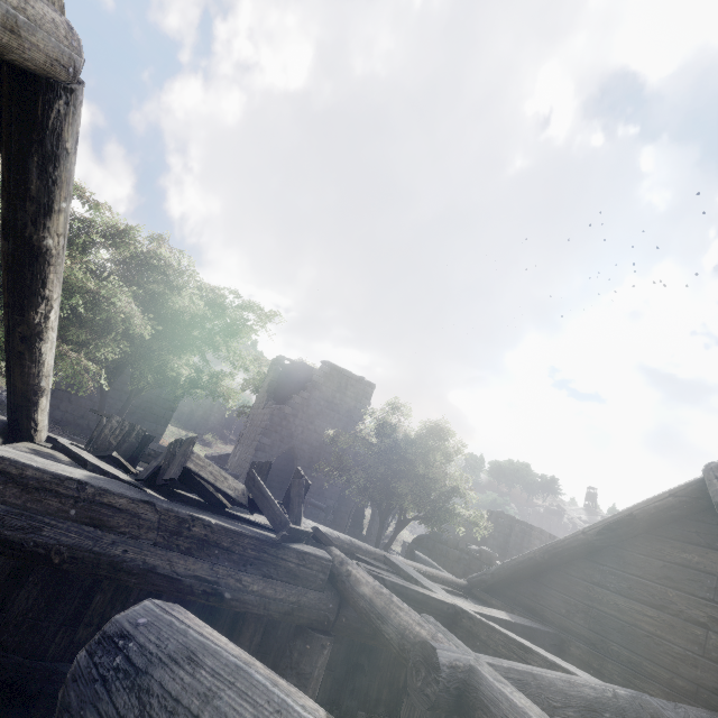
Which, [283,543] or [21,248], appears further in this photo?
[283,543]

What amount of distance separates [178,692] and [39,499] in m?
3.78

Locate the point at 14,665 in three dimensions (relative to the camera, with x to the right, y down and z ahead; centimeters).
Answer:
(-501, 446, 521)

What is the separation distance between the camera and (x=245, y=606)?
4.24 meters

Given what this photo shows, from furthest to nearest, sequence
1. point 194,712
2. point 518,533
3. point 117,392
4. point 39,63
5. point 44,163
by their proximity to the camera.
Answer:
1. point 518,533
2. point 117,392
3. point 44,163
4. point 39,63
5. point 194,712

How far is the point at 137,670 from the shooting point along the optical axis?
1.10m

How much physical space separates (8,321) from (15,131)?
206cm

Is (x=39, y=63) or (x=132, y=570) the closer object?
(x=39, y=63)

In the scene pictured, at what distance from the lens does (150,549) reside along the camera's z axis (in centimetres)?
393

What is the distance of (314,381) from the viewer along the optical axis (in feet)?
74.1

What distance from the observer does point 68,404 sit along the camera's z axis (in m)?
16.6

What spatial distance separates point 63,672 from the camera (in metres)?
5.42

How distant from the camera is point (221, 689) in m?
1.04

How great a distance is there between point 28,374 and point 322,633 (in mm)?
4872

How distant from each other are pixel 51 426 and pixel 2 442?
1251 centimetres

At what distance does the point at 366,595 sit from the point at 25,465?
3.86m

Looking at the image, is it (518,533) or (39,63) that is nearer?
(39,63)

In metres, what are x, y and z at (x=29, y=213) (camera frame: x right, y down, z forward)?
(-2.77, -1.22, 3.02)

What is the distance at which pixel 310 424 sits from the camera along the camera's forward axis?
72.3ft

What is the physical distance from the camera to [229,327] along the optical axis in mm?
13242

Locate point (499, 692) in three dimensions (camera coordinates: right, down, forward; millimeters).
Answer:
(1039, 2462, 2648)

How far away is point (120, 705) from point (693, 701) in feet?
23.7

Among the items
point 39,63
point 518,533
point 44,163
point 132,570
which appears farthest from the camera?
point 518,533
